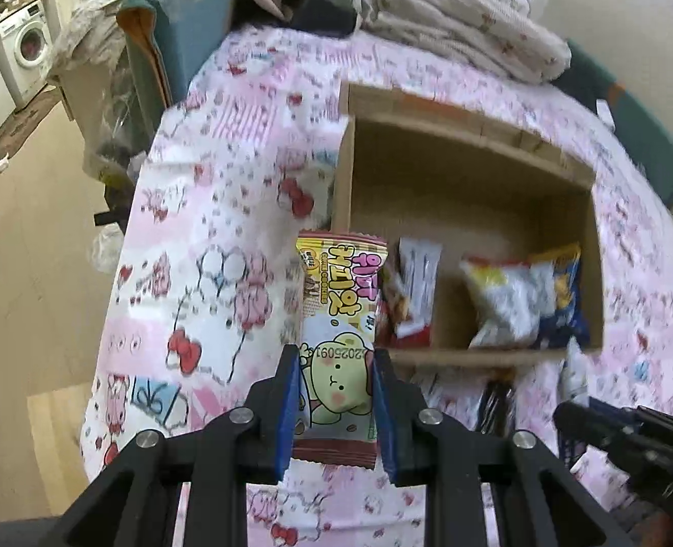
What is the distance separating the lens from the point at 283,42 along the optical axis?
1.943ft

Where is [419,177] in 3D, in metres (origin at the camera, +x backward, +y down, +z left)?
(-0.301, -0.097, -0.084)

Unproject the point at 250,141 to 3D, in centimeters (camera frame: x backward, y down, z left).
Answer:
(-39.5, -18.2, 11.9)

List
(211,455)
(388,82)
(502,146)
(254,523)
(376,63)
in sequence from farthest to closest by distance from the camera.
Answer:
1. (376,63)
2. (388,82)
3. (502,146)
4. (254,523)
5. (211,455)

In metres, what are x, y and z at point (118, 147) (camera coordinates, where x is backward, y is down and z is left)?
(-0.477, -0.252, 0.432)

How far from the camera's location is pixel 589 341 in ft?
0.806

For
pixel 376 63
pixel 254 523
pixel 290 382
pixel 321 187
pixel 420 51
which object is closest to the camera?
pixel 290 382

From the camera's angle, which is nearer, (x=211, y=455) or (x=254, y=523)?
(x=211, y=455)

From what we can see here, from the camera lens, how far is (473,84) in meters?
0.637

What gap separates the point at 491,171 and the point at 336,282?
23.9cm

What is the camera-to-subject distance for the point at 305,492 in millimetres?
213

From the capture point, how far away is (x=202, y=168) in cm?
36.2

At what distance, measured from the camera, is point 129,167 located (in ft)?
1.621

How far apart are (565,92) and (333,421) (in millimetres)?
1423

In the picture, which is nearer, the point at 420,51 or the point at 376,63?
the point at 376,63

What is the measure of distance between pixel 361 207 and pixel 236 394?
0.708ft

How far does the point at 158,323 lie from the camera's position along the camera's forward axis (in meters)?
0.268

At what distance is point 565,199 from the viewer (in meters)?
0.286

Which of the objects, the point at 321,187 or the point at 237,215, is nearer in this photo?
the point at 237,215

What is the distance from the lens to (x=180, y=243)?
0.311 meters

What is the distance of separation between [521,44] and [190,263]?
1.079m

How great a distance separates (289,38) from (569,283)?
771 millimetres

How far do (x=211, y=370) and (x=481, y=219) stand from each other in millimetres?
325
